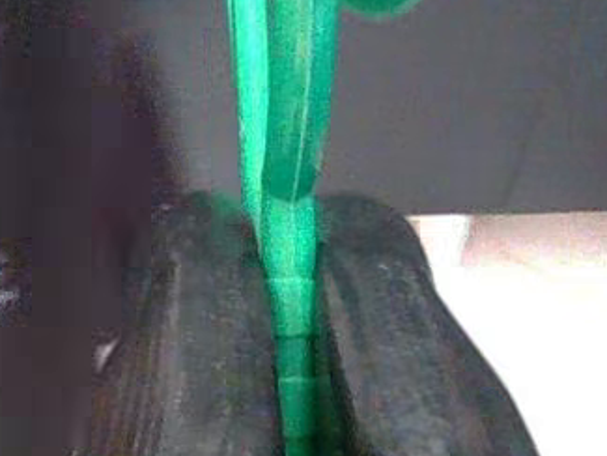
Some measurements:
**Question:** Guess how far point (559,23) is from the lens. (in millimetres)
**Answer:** That's 641 mm.

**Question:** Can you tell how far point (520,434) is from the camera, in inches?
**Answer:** I'd say 2.6 in.

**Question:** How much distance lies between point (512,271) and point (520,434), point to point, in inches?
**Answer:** Around 39.8 in.

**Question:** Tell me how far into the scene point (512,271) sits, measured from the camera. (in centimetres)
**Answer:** Point (512,271) sits about 104.3 cm away.

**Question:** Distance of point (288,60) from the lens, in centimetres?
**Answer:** The depth is 7.1 cm.

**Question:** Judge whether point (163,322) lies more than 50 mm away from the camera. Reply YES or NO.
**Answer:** YES

